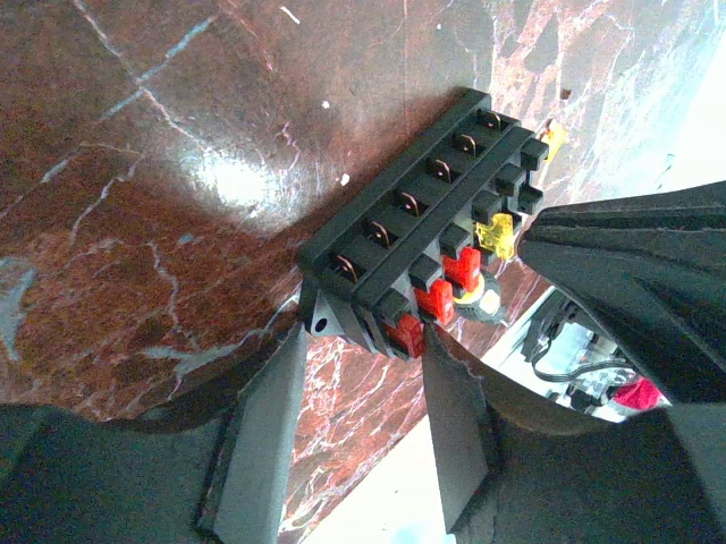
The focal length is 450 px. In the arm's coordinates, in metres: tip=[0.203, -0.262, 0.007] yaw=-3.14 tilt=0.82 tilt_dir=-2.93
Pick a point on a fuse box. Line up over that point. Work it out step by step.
Fuse box: pixel (414, 221)
Where the gripper would land: (345, 326)
Error right in the picture ≈ 0.025 m
Error up in the picture ≈ 0.034 m
Picture right, in the arm's axes = (cos(yaw), sin(yaw)) = (cos(-3.14), sin(-3.14)) = (-1.000, -0.002)
Picture up, in the arm's axes = (-sin(yaw), cos(yaw)) = (0.002, -1.000)
Move = error right × picture right + error up × picture up = 0.025 × (-1.000, -0.002) + 0.034 × (0.002, -1.000) = (-0.025, -0.034) m
Target = tip + move = (0.203, -0.262) + (-0.025, -0.034) = (0.178, -0.296) m
Distance to move = √((-0.025)² + (-0.034)²) = 0.042 m
Lined up to begin with (within 0.02 m)? 0.042 ≥ 0.02, so no
